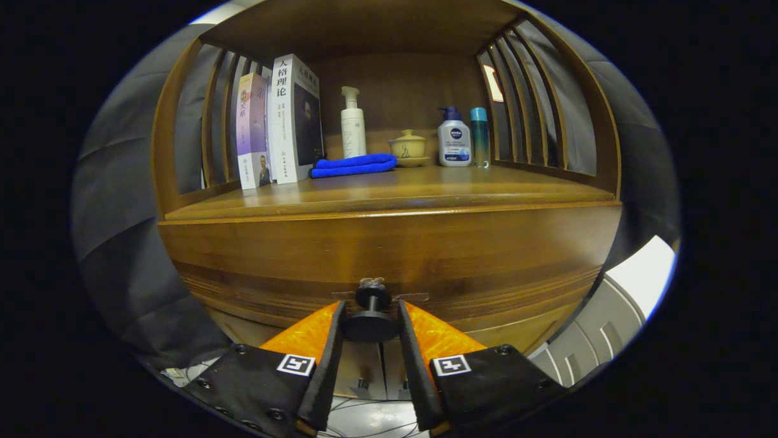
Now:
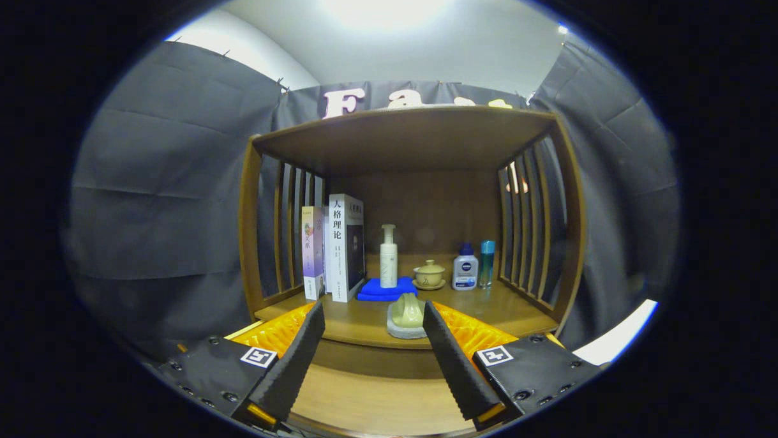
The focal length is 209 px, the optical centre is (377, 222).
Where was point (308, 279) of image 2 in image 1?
[243, 158]
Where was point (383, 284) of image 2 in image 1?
[348, 156]
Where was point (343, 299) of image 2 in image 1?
[291, 178]
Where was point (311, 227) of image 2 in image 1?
[248, 93]
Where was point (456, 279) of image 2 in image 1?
[445, 150]
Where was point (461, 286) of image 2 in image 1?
[453, 159]
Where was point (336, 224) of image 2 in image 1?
[280, 81]
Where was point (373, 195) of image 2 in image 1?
[330, 75]
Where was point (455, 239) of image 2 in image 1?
[435, 114]
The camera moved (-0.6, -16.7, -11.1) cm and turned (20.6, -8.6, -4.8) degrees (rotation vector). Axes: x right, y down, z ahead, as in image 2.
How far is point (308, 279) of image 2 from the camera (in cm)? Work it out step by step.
Same point in image 1: (243, 158)
Lens distortion: too large to triangulate
Estimated depth ≈ 42.6 cm
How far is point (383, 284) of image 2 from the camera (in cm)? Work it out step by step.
Same point in image 1: (348, 156)
Lens distortion: too large to triangulate
Estimated depth ≈ 48.9 cm
